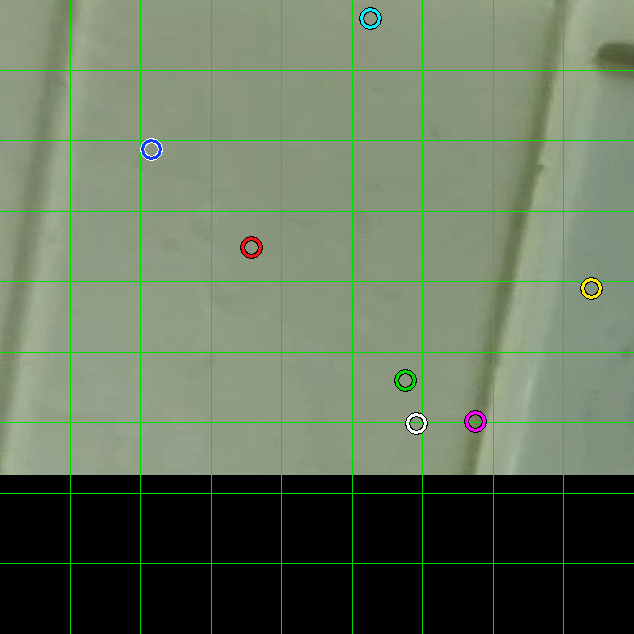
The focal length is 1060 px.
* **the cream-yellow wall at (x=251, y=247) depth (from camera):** 194 millimetres
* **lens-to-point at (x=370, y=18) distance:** 189 millimetres
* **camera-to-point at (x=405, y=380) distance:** 189 millimetres
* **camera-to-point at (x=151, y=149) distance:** 197 millimetres
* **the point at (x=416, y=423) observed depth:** 189 millimetres
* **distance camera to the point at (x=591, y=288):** 179 millimetres
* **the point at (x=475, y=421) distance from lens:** 187 millimetres
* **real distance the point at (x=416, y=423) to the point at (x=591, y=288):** 40 millimetres
